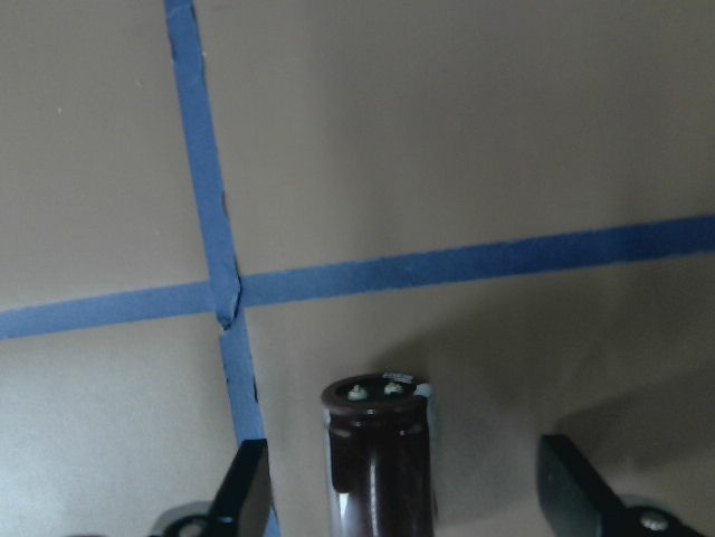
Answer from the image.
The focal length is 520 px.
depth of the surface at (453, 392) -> 15.1 cm
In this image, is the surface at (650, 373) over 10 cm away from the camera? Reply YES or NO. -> YES
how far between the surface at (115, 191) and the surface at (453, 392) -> 12.4 cm
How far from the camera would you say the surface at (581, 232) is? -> 14.0 cm
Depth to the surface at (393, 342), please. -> 15.3 cm
